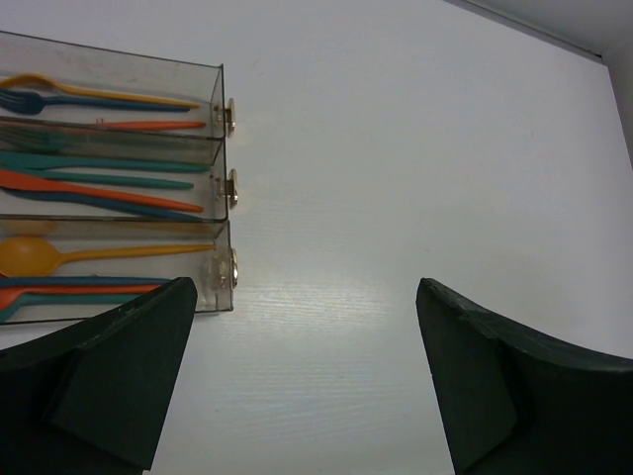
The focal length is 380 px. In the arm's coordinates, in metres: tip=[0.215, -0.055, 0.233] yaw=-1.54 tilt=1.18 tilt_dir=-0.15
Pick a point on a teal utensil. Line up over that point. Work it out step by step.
Teal utensil: at (27, 299)
Going straight down, the gripper lands at: (212, 317)
Offset right in the picture ≈ -0.148 m
Offset up in the picture ≈ 0.011 m
Picture right, in the arm's axes = (cos(yaw), sin(yaw)) = (cos(-1.54), sin(-1.54)) = (0.031, -1.000)
Picture up, in the arm's axes = (-sin(yaw), cos(yaw)) = (1.000, 0.031)
Move = offset right · picture right + offset up · picture up = -0.148 · (0.031, -1.000) + 0.011 · (1.000, 0.031) = (0.006, 0.148) m
Target = tip + move = (0.215, -0.055) + (0.006, 0.148) = (0.221, 0.093) m
Distance to move = √(0.006² + 0.148²) = 0.148 m
Lined up before moving (within 0.02 m)? 0.148 ≥ 0.02, so no
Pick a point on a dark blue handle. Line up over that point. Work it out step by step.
Dark blue handle: at (55, 99)
Going straight down, the gripper lands at: (212, 317)
Offset right in the picture ≈ -0.157 m
Offset up in the picture ≈ 0.199 m
Picture right, in the arm's axes = (cos(yaw), sin(yaw)) = (cos(-1.54), sin(-1.54)) = (0.031, -1.000)
Picture up, in the arm's axes = (-sin(yaw), cos(yaw)) = (1.000, 0.031)
Move = offset right · picture right + offset up · picture up = -0.157 · (0.031, -1.000) + 0.199 · (1.000, 0.031) = (0.194, 0.163) m
Target = tip + move = (0.215, -0.055) + (0.194, 0.163) = (0.409, 0.108) m
Distance to move = √(0.194² + 0.163²) = 0.253 m
Lined up before moving (within 0.02 m)? 0.253 ≥ 0.02, so no
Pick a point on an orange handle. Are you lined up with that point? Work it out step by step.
Orange handle: at (14, 180)
Going straight down, the gripper lands at: (212, 317)
Offset right in the picture ≈ -0.174 m
Offset up in the picture ≈ 0.110 m
Picture right, in the arm's axes = (cos(yaw), sin(yaw)) = (cos(-1.54), sin(-1.54)) = (0.031, -1.000)
Picture up, in the arm's axes = (-sin(yaw), cos(yaw)) = (1.000, 0.031)
Move = offset right · picture right + offset up · picture up = -0.174 · (0.031, -1.000) + 0.110 · (1.000, 0.031) = (0.105, 0.177) m
Target = tip + move = (0.215, -0.055) + (0.105, 0.177) = (0.320, 0.122) m
Distance to move = √(0.105² + 0.177²) = 0.206 m
Lined up (within 0.02 m)? 0.206 ≥ 0.02, so no
